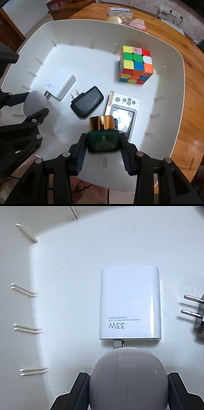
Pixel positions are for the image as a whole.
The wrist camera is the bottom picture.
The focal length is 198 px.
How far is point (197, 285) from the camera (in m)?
0.160
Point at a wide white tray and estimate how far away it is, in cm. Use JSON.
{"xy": [4, 219], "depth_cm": 13.7}
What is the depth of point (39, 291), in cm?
17.8
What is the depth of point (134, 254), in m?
0.171
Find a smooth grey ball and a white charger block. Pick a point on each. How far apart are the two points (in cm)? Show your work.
Smooth grey ball: at (128, 391), depth ≈ 10.1 cm
White charger block: at (130, 303), depth ≈ 14.0 cm
Difference in the image plane ≈ 5.1 cm
Depth difference = 14.0 − 10.1 = 3.9 cm
Straight-line distance = √(difference in the image plane² + depth difference²) = √(5.1² + 3.9²) = 6.4 cm
